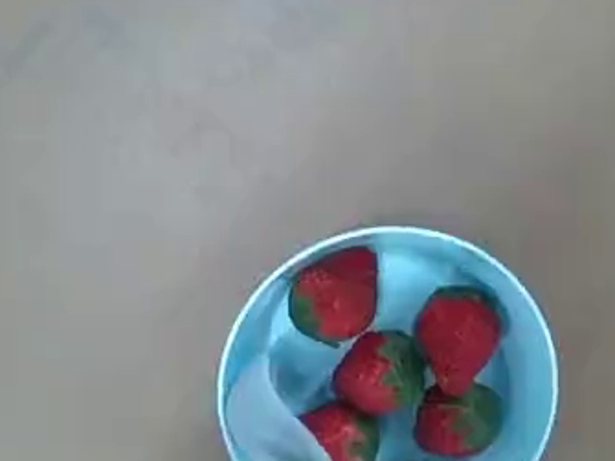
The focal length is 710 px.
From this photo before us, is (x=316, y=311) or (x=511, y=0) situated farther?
(x=511, y=0)

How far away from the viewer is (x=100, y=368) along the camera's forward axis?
0.292 m

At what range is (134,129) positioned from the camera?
0.934 feet

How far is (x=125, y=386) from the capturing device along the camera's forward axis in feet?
0.961

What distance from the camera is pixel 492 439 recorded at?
10.15 inches

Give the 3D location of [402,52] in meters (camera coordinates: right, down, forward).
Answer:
(0.038, -0.069, 0.281)

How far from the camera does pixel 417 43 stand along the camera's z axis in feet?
0.919

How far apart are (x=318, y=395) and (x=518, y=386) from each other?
79mm

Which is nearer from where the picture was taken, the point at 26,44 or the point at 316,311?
the point at 316,311

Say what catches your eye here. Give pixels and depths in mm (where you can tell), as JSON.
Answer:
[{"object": "pale blue spoon", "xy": [270, 414]}, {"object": "blue bowl", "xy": [527, 382], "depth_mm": 255}]

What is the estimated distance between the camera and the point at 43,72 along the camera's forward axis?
28.4 centimetres

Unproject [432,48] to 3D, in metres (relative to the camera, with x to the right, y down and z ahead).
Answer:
(0.049, -0.071, 0.280)

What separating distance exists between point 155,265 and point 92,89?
7.1 centimetres

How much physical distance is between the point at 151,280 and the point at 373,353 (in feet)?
0.312

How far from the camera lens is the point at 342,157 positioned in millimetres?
284

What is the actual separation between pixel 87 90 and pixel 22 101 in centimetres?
2.4

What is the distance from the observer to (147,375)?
0.292 metres
